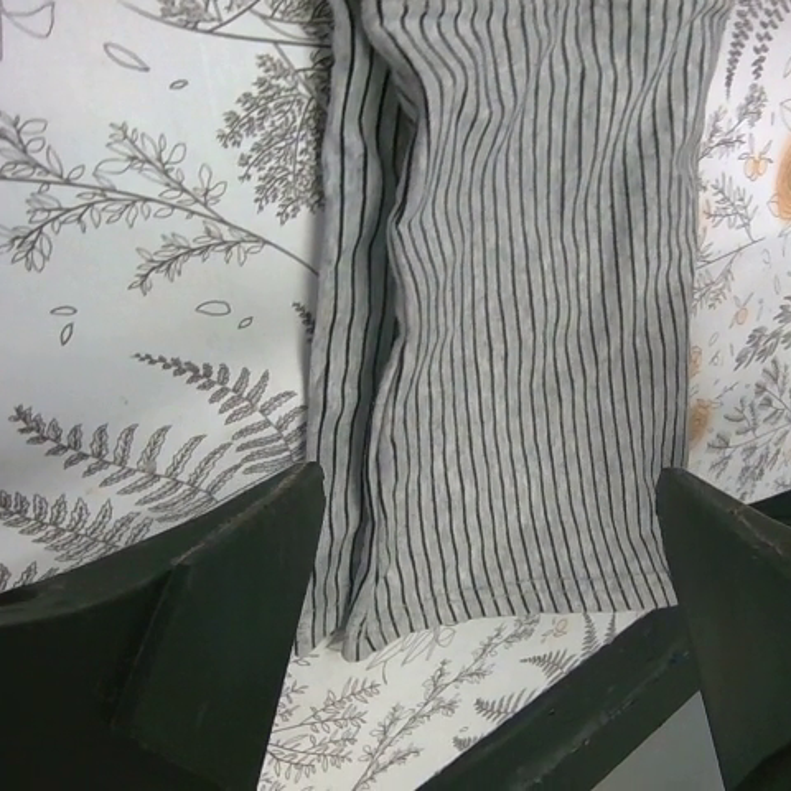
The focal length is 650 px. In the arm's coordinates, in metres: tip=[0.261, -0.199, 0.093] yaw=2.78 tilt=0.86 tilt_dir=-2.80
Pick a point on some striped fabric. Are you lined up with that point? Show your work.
Striped fabric: pixel (498, 383)
Where the gripper would land if it went straight down: (335, 396)
Gap right in the picture ≈ 0.065 m
Gap up in the picture ≈ -0.011 m (measured parallel to the ground, though from here the point appears above the landing spot)
Picture right, in the arm's axes = (cos(yaw), sin(yaw)) = (cos(2.78), sin(2.78)) = (-0.935, 0.354)
Picture up, in the arm's axes = (-sin(yaw), cos(yaw)) = (-0.354, -0.935)
Move = gap right · picture right + gap up · picture up = 0.065 · (-0.935, 0.354) + (-0.011) · (-0.354, -0.935) = (-0.057, 0.033) m
Target = tip + move = (0.261, -0.199) + (-0.057, 0.033) = (0.204, -0.166) m
Distance to move = √((-0.057)² + 0.033²) = 0.066 m
Lined up (within 0.02 m)? 0.066 ≥ 0.02, so no
